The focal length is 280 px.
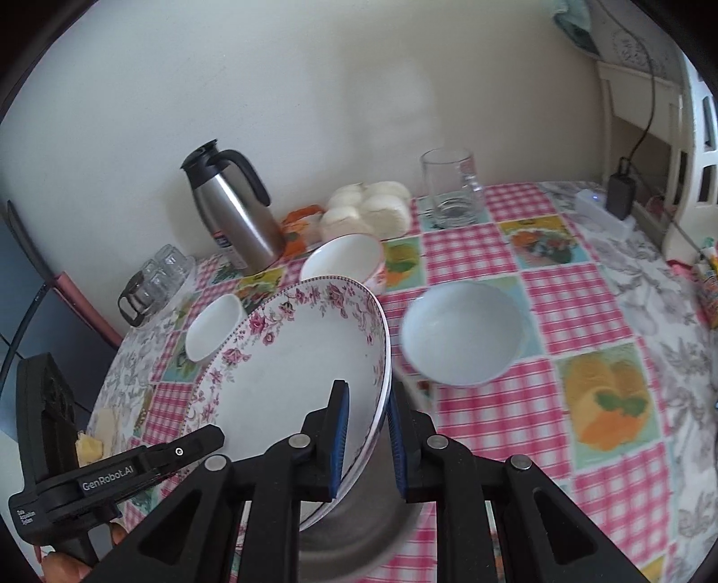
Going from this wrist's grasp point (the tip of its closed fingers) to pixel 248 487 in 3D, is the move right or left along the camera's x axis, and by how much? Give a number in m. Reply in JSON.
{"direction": "left", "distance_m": 0.035}

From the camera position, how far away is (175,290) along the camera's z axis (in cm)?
62.2

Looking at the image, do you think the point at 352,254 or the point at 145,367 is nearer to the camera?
the point at 352,254

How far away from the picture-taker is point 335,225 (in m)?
0.423

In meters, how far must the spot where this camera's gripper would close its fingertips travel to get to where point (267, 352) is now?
0.118

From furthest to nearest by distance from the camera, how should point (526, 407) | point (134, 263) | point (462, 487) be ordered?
1. point (134, 263)
2. point (526, 407)
3. point (462, 487)

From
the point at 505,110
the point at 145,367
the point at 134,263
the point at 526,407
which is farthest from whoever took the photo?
the point at 134,263

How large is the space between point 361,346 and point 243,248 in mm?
424

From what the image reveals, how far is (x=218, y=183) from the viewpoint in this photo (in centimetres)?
40.5

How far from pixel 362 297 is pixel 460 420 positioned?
160mm

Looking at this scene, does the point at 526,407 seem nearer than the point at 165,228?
Yes

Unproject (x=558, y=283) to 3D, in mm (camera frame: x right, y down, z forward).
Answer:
(248, -42, 286)

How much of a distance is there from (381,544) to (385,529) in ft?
0.057

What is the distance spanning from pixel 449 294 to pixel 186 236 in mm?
769

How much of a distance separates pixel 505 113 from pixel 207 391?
646 mm

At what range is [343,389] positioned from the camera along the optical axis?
0.112m

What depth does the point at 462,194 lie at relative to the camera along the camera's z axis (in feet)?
1.203

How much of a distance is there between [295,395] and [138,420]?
1.550 feet

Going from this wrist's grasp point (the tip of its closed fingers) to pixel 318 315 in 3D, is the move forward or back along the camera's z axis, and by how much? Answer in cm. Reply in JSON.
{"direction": "forward", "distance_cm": 7.2}

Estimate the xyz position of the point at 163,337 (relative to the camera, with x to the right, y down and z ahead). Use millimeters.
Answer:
(-471, 50, 522)

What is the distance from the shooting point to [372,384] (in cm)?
14.3

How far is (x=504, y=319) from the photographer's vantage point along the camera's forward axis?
0.241 meters

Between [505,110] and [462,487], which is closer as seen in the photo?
[462,487]

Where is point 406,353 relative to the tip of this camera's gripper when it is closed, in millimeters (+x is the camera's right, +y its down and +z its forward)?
(37, -4, 114)

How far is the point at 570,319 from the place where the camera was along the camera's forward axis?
253mm

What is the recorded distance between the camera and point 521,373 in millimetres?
242

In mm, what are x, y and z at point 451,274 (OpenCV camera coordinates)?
(117, -56, 354)
